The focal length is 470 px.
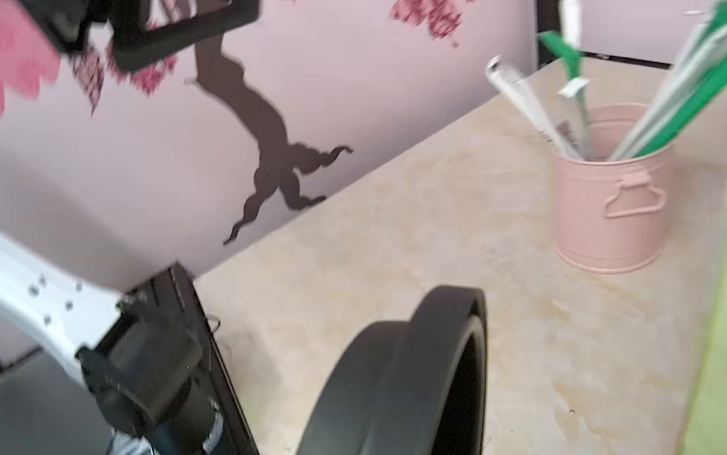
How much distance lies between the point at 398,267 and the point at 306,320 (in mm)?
122

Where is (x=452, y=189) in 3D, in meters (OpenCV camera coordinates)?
(0.112, -0.046, 0.645)

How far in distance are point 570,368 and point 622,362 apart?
0.038m

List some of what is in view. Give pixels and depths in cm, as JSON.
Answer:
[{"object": "black lid", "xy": [351, 433], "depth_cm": 7.0}]

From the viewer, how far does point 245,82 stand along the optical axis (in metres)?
0.649

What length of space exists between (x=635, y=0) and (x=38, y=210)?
894 mm

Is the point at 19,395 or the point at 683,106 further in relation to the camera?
the point at 19,395

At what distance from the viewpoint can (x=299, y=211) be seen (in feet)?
2.524

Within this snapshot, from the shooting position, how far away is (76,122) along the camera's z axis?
1.822ft

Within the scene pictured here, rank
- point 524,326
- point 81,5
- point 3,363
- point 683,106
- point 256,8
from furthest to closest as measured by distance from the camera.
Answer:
point 3,363
point 524,326
point 683,106
point 256,8
point 81,5

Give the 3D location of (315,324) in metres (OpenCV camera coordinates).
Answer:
(-0.058, 0.103, 0.516)

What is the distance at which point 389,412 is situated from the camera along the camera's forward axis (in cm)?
6.8

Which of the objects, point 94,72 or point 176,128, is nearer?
point 94,72

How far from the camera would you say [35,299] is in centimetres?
33.4

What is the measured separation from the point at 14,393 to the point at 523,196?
68.9cm

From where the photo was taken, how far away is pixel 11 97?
0.510 metres

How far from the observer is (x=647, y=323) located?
0.422 meters

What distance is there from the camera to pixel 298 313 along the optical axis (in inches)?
21.07
